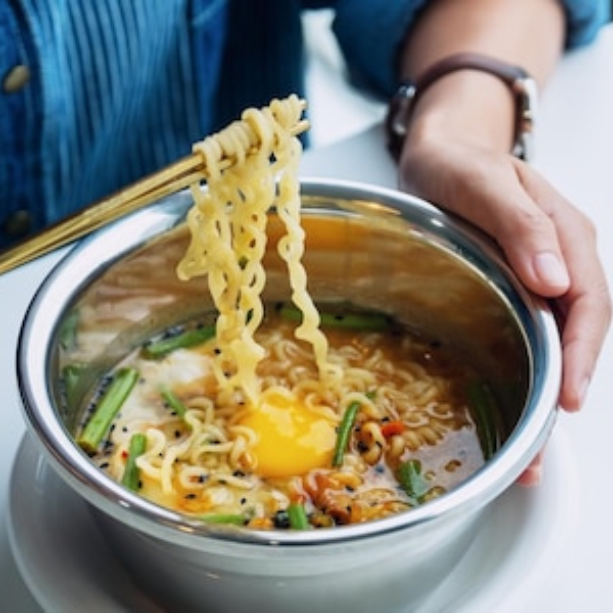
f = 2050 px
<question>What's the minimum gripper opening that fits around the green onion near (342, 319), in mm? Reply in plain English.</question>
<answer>The real-world width of the green onion near (342, 319) is close to 6 mm.</answer>
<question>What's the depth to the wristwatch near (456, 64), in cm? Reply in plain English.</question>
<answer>In camera coordinates, the wristwatch near (456, 64) has a depth of 81.1 cm.</answer>
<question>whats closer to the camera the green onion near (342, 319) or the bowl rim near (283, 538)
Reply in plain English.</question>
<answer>When the green onion near (342, 319) and the bowl rim near (283, 538) are compared by distance to the camera, the closer is the bowl rim.</answer>
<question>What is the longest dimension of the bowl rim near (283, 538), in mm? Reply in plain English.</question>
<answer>The real-world length of the bowl rim near (283, 538) comes to approximately 159 mm.</answer>
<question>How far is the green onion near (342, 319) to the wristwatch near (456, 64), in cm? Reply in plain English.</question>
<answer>The real-world distance between the green onion near (342, 319) and the wristwatch near (456, 64) is approximately 14.1 cm.</answer>
